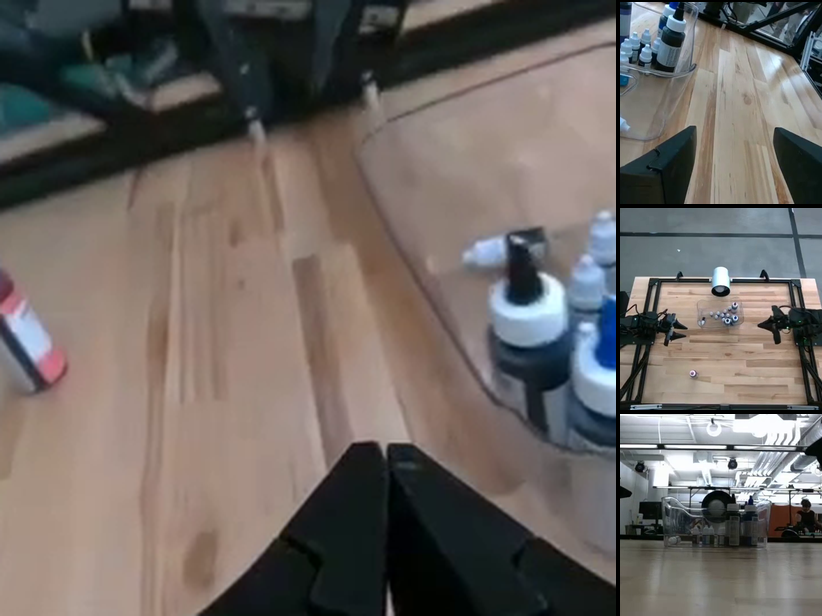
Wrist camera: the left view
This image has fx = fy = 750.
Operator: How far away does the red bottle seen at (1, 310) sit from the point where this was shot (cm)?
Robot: The camera sees the red bottle seen at (1, 310) at a depth of 44.5 centimeters.
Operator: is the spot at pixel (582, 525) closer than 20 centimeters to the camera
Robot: no
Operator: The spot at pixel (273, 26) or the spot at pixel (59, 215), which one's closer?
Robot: Comparing how far the spot at pixel (59, 215) and the spot at pixel (273, 26) are from the camera, the nearer is the spot at pixel (273, 26).
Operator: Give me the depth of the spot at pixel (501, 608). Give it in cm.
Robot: Judging by eye, the spot at pixel (501, 608) is 6.0 centimeters from the camera.
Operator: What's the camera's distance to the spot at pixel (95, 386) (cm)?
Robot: Seen from the camera, the spot at pixel (95, 386) lies at a depth of 47.2 centimeters.
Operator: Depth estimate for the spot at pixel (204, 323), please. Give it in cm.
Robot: Seen from the camera, the spot at pixel (204, 323) lies at a depth of 49.0 centimeters.
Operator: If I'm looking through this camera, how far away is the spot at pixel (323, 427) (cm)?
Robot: Measured from the camera, the spot at pixel (323, 427) is 39.2 centimeters away.
